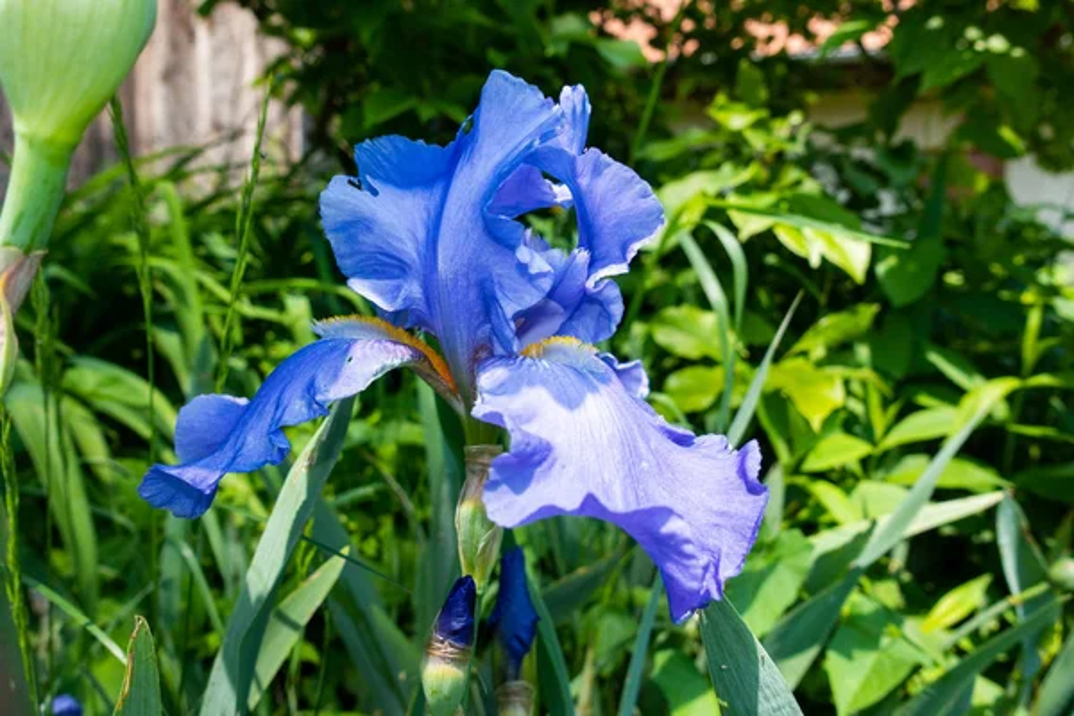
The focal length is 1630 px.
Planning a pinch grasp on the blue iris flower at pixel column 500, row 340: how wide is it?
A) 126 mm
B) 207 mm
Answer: A
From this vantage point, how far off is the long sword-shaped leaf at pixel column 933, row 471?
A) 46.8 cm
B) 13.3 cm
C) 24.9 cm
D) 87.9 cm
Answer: A
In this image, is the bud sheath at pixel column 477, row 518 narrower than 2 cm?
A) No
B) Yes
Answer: B
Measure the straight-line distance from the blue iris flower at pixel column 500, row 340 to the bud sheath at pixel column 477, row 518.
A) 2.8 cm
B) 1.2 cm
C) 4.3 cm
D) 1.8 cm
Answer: C
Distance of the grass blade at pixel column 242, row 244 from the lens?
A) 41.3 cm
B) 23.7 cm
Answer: A
